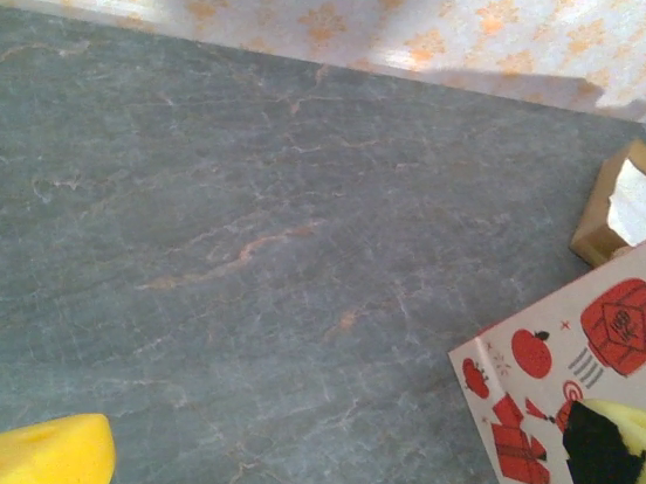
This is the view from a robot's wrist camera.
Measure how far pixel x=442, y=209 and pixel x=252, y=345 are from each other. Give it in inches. 10.7 inches
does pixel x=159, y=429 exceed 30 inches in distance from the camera no
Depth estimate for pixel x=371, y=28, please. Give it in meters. 0.581 meters
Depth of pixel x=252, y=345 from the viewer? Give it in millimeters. 389 millimeters
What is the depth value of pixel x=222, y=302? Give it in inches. 15.8 inches
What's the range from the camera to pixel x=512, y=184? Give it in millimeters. 583 millimeters
